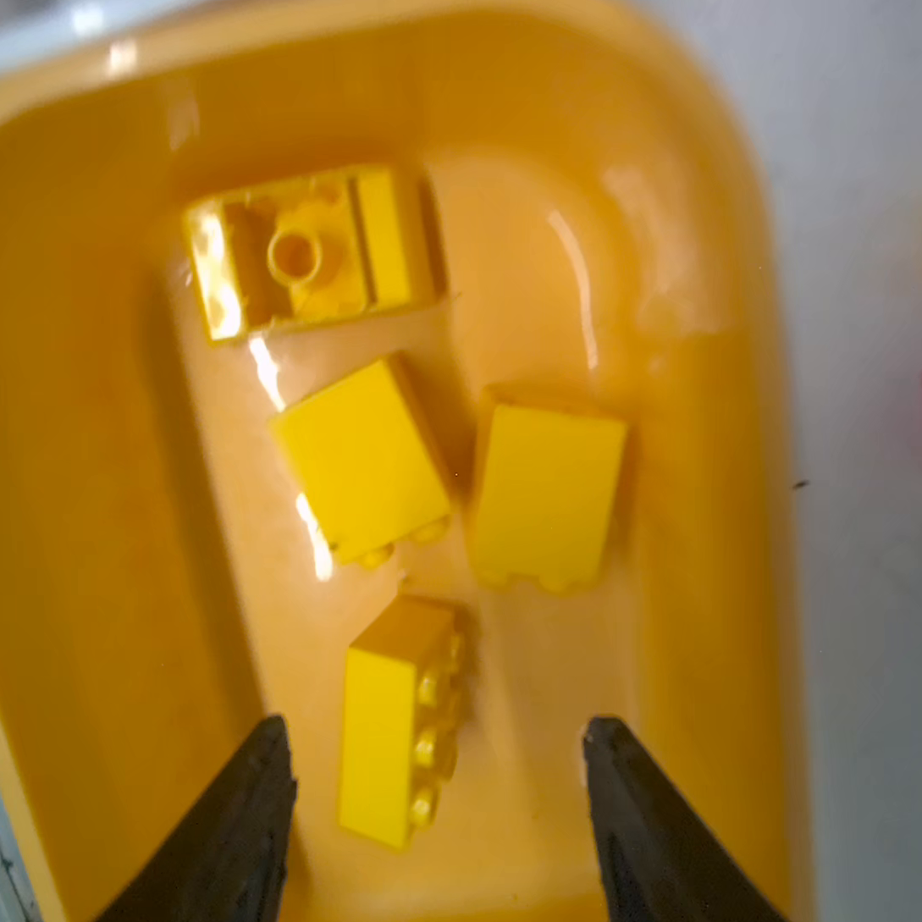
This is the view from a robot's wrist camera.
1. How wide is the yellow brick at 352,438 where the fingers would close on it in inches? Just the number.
1.3
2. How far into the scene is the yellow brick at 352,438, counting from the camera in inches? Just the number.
5.3
